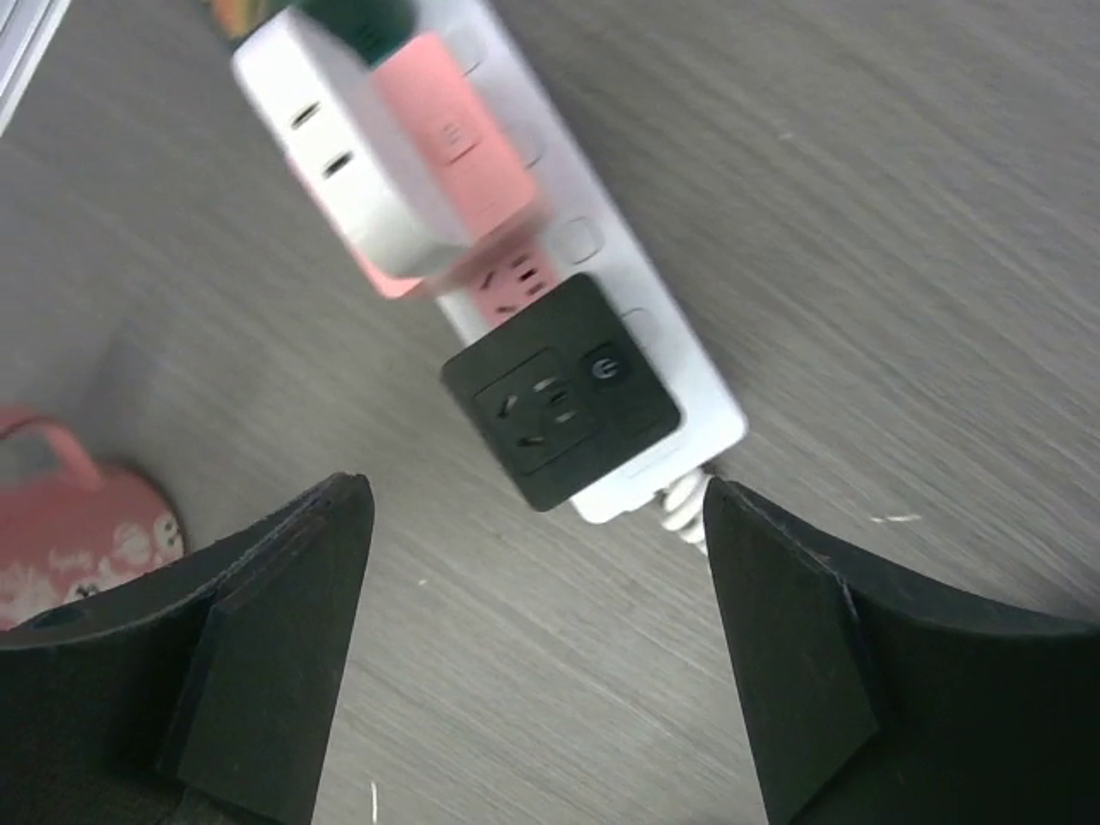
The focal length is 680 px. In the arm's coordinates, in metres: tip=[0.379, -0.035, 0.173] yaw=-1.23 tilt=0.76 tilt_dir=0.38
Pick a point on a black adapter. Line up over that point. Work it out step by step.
Black adapter: pixel (559, 391)
Spot straight below the gripper: (545, 447)
Offset right in the picture ≈ 0.004 m
Offset up in the picture ≈ 0.019 m
Picture right, in the arm's axes = (cos(yaw), sin(yaw)) = (cos(-1.23), sin(-1.23)) = (0.334, -0.942)
Picture up, in the arm's axes = (-sin(yaw), cos(yaw)) = (0.942, 0.334)
Move = offset right × picture right + offset up × picture up = 0.004 × (0.334, -0.942) + 0.019 × (0.942, 0.334) = (0.019, 0.003) m
Goal = tip + move = (0.379, -0.035) + (0.019, 0.003) = (0.398, -0.032) m
Distance to move = √(0.019² + 0.003²) = 0.019 m
Lined up to begin with (within 0.02 m)? 0.019 < 0.02, so yes
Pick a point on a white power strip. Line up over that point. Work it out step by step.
White power strip: pixel (590, 239)
Spot straight below the gripper: (545, 447)
Offset right in the picture ≈ 0.015 m
Offset up in the picture ≈ 0.073 m
Picture right, in the arm's axes = (cos(yaw), sin(yaw)) = (cos(-1.23), sin(-1.23)) = (0.334, -0.942)
Picture up, in the arm's axes = (-sin(yaw), cos(yaw)) = (0.942, 0.334)
Move = offset right × picture right + offset up × picture up = 0.015 × (0.334, -0.942) + 0.073 × (0.942, 0.334) = (0.074, 0.010) m
Goal = tip + move = (0.379, -0.035) + (0.074, 0.010) = (0.453, -0.025) m
Distance to move = √(0.074² + 0.010²) = 0.075 m
Lined up to begin with (within 0.02 m)? 0.075 ≥ 0.02, so no
